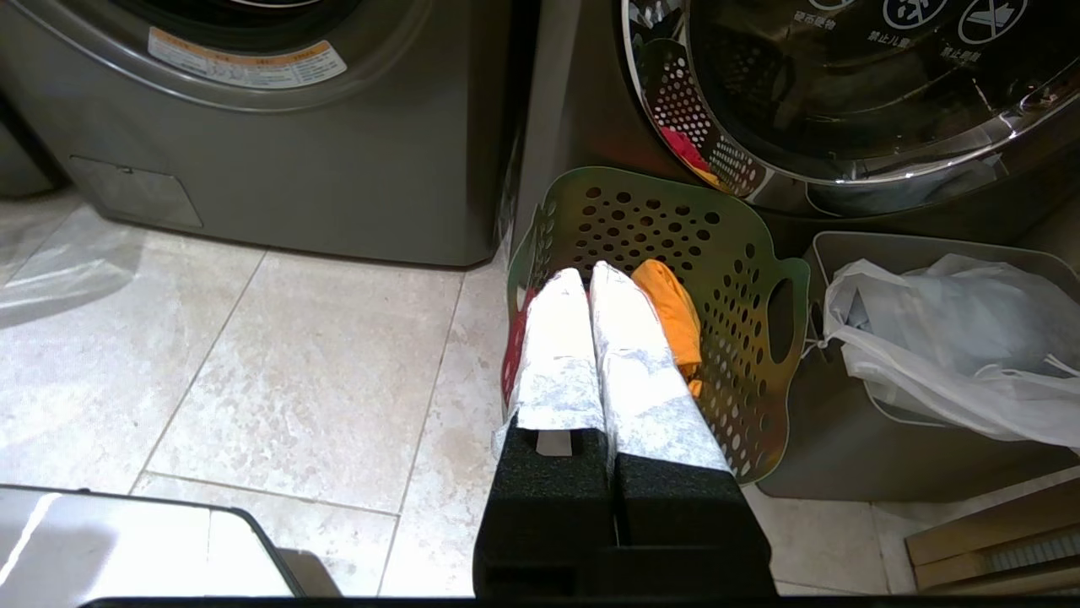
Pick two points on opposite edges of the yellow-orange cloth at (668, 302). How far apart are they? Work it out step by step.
Real size: about 15.7 cm
Edge pixels: (647, 260), (700, 364)
Size in the image = sqrt((700 - 647)^2 + (364 - 260)^2) = 117 px
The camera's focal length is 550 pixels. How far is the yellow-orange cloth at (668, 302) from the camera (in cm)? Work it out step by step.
Distance = focal length * real size / size in the image = 550 * 15.7 / 117 = 73.8 cm
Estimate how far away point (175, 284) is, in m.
0.854
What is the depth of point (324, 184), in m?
0.772
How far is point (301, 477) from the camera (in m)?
0.729
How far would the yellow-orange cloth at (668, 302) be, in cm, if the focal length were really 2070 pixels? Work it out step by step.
Distance = focal length * real size / size in the image = 2070 * 15.7 / 117 = 277.8 cm
